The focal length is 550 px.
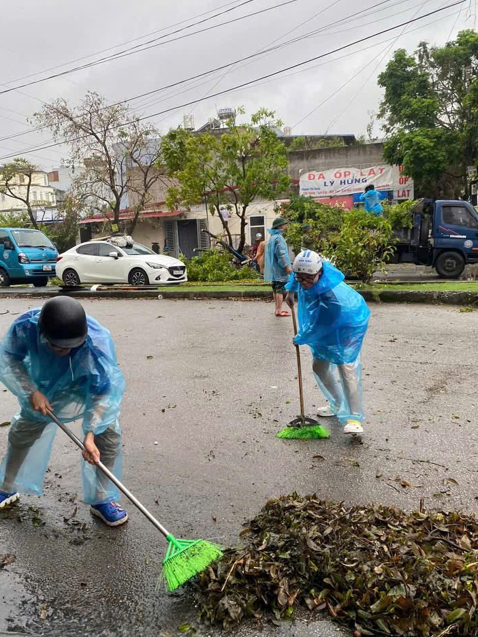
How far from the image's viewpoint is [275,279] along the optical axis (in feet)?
32.8

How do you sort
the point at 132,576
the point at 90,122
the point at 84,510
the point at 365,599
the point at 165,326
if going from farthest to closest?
the point at 90,122
the point at 165,326
the point at 84,510
the point at 132,576
the point at 365,599

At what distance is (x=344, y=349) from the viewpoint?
14.0ft

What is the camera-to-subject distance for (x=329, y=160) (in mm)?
23780

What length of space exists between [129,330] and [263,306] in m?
3.21

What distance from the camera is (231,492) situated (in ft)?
11.5

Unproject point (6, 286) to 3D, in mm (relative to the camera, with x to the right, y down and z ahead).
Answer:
(-7507, -1047, 17954)

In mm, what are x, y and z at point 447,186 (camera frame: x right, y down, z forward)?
(8208, -5211, 21649)

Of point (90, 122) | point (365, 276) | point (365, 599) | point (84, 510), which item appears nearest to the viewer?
point (365, 599)

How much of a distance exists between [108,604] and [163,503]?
2.93ft

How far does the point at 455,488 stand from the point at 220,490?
1.46 metres

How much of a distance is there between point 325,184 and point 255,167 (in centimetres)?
560

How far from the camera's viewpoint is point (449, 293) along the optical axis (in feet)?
34.3

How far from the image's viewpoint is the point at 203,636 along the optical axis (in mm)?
2293

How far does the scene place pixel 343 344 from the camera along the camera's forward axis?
14.0 ft

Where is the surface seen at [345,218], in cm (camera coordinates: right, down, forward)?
(237, -222, 1225)

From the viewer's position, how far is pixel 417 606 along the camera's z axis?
7.31 ft

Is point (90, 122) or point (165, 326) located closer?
point (165, 326)

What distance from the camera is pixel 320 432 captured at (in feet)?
14.2

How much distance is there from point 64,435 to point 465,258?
12.6 metres

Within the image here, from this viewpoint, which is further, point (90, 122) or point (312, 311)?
point (90, 122)

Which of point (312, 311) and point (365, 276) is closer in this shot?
point (312, 311)

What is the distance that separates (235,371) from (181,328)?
299 centimetres
